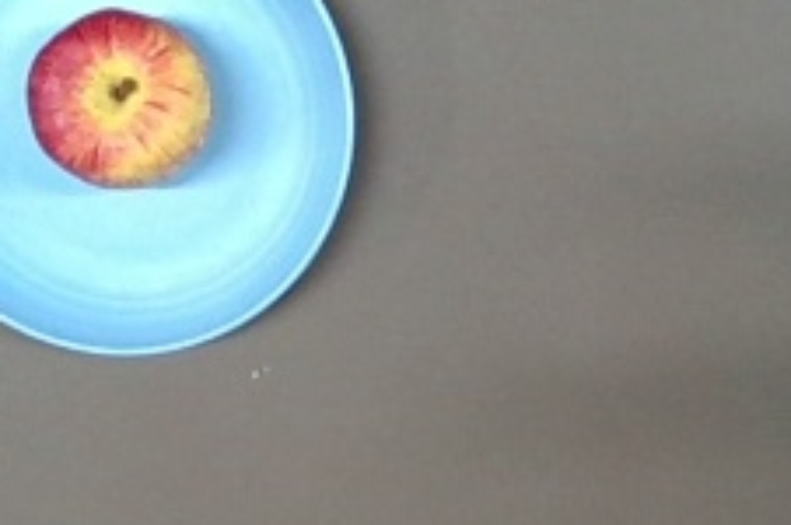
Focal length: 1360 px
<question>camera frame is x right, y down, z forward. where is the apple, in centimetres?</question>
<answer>[-10.3, -9.4, 52.7]</answer>
